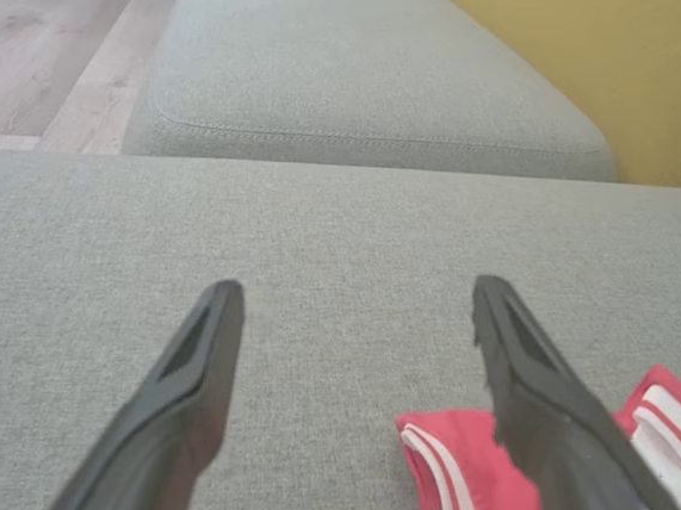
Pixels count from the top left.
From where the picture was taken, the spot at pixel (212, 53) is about twenty-seven inches away.
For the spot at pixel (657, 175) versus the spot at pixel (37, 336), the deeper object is the spot at pixel (657, 175).
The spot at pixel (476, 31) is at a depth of thirty-eight inches.
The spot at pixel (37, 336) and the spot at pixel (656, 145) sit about twenty-seven inches from each other.
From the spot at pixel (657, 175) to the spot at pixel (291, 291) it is twenty-two inches.
